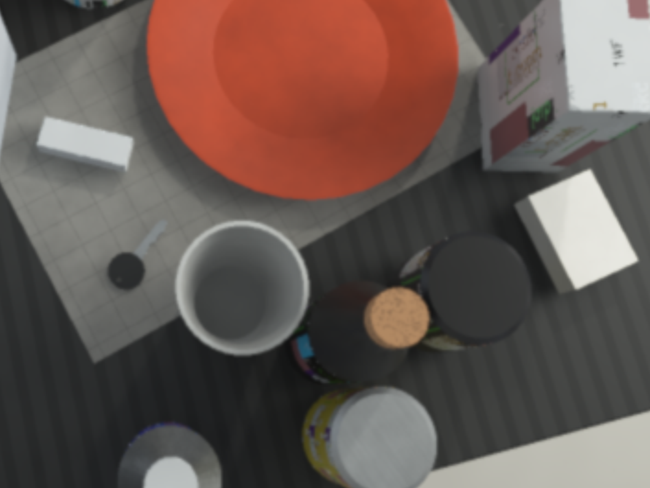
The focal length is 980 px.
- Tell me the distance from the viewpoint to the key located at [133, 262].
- 721 mm
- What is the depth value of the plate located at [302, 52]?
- 769 mm
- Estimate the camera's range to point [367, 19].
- 782 mm
